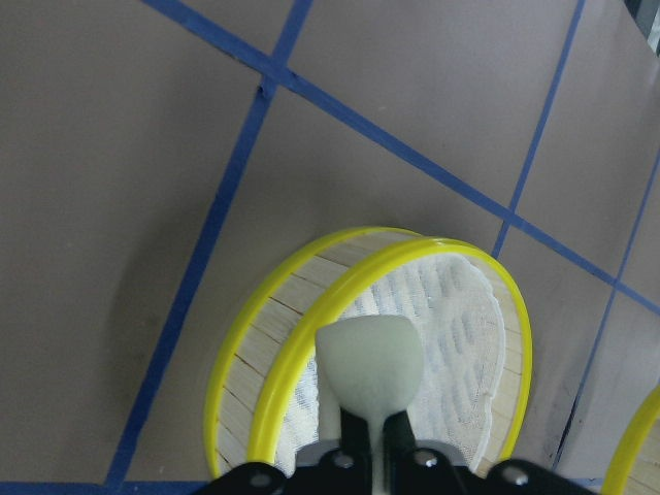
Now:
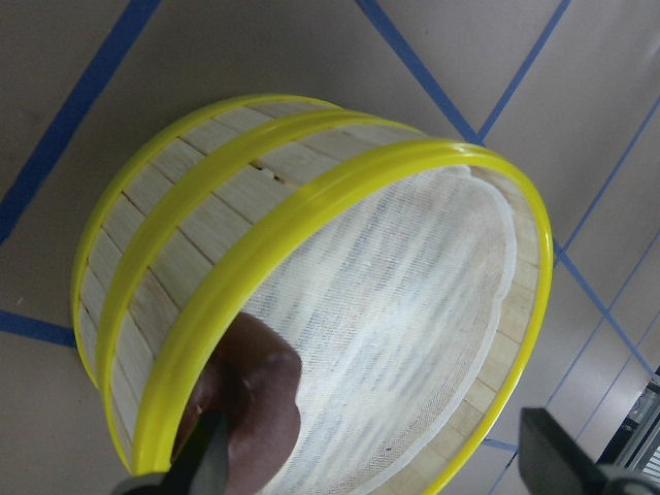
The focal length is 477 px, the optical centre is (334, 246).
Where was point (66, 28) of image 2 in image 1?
[166, 246]
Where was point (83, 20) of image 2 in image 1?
[177, 236]
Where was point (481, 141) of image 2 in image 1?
[512, 212]
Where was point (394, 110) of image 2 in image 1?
[430, 216]
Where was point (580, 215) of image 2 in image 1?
[624, 245]
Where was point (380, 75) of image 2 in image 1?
[412, 193]
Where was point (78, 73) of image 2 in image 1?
[180, 276]
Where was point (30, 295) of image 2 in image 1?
[168, 462]
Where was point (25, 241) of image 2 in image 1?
[159, 420]
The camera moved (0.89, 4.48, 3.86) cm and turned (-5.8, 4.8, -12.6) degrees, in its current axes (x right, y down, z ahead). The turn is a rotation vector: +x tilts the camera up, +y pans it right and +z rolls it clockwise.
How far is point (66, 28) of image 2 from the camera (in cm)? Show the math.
Match in image 1: (166, 246)
Lens distortion: small
Without the rotation = (166, 246) rotated by (5.8, -4.8, 12.6) degrees = (128, 154)
Disparity in y = 154 − 28 = 126 px
Pixels from centre = 154 − 246 = -92 px
Depth = (focal length × move down − pixels from centre × move ahead) ÷ disparity = (477 × 4.48 − (-92) × 3.86) ÷ 126 = (2136.96 − (-355.12)) ÷ 126 = 2492.08 ÷ 126 = 19.8 cm
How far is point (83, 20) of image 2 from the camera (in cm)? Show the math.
Match in image 1: (177, 236)
Lens distortion: small
Without the rotation = (177, 236) rotated by (5.8, -4.8, 12.6) degrees = (141, 147)
Disparity in y = 147 − 20 = 127 px
Pixels from centre = 147 − 246 = -99 px
Depth = (focal length × move down − pixels from centre × move ahead) ÷ disparity = (477 × 4.48 − (-99) × 3.86) ÷ 127 = (2136.96 − (-382.14)) ÷ 127 = 2519.1 ÷ 127 = 19.8 cm
